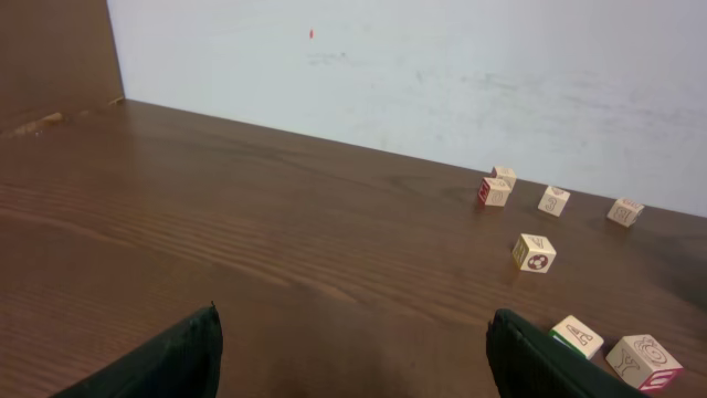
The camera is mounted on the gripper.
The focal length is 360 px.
Looking at this photo, what's the depth of pixel (534,27)?
1) 19.0 inches
2) 38.5 inches
3) 9.4 inches
1
Is it more than 30 inches from the camera to pixel (206,64)?
1) No
2) Yes
1
Pixel (361,240) or pixel (56,318), which one's closer?
1) pixel (361,240)
2) pixel (56,318)
2
Tell me how far into the scene pixel (123,23) sits, measured from the camera.
1) 23.4 inches
2) 45.5 inches
1
Which of pixel (273,243) and pixel (498,179) is at the front, depth-wise?
1) pixel (273,243)
2) pixel (498,179)
1
